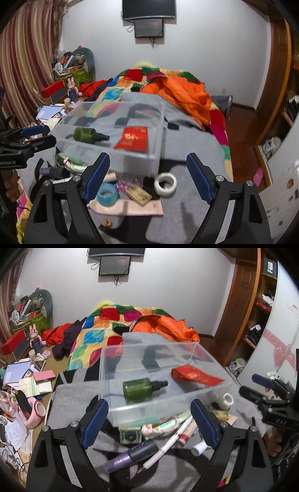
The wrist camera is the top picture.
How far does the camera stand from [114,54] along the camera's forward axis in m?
1.510

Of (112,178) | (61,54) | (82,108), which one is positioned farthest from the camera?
(61,54)

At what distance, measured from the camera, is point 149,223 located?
13.2 centimetres

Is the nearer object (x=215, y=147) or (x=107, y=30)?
(x=215, y=147)

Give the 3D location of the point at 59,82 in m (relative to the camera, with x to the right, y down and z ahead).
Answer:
(-0.987, -0.468, 0.958)

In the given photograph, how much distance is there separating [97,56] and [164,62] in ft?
3.586

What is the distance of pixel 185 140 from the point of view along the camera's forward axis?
0.270 m

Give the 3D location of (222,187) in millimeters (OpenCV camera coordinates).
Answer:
(50, 41, 55)

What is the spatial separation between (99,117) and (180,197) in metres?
0.303

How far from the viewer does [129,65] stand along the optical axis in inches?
63.91

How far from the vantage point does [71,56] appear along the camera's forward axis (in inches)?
52.64

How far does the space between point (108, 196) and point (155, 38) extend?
174.5cm

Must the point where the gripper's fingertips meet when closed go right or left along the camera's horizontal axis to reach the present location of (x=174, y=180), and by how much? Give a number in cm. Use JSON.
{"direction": "right", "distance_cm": 4.4}

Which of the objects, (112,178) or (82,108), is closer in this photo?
(112,178)

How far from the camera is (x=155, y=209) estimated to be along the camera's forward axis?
0.144 m

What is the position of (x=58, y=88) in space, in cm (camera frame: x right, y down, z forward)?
(-98.8, -40.4, 96.2)

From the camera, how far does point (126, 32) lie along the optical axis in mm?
1269

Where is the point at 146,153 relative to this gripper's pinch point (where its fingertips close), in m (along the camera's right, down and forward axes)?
(-0.003, 0.005, 0.035)

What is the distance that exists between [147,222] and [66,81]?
147.7cm

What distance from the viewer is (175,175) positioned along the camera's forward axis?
20.0cm

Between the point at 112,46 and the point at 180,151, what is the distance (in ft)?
6.009

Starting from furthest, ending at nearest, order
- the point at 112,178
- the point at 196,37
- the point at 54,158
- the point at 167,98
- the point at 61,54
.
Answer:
1. the point at 61,54
2. the point at 196,37
3. the point at 167,98
4. the point at 54,158
5. the point at 112,178

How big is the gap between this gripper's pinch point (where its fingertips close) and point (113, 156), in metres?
0.073

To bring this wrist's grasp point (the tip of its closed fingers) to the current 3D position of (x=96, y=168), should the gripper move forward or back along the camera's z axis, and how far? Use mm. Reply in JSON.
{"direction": "back", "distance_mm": 51}

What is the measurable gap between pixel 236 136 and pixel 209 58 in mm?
1150

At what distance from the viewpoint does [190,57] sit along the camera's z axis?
1.377 metres
